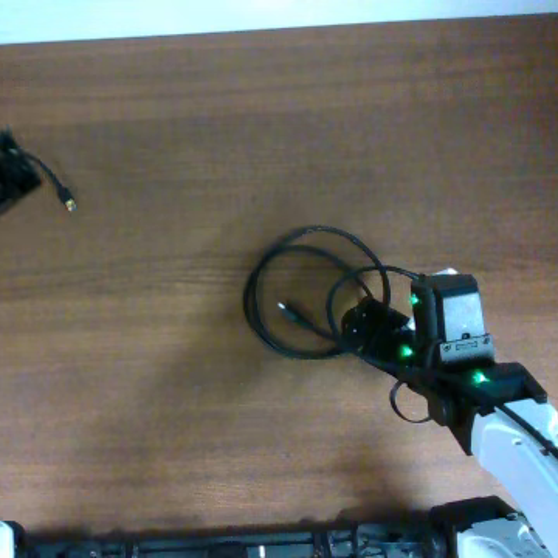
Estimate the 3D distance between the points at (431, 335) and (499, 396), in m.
0.10
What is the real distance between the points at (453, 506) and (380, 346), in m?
0.18
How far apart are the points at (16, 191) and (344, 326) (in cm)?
41.3
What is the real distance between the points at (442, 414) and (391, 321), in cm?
17.2
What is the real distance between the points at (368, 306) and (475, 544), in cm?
26.4
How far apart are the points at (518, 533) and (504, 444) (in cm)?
14.7
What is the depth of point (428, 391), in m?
0.64
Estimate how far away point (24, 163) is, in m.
0.71
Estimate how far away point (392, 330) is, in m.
0.78
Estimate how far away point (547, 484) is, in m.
0.52
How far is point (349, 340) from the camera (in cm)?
80.0
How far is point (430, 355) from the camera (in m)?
0.70
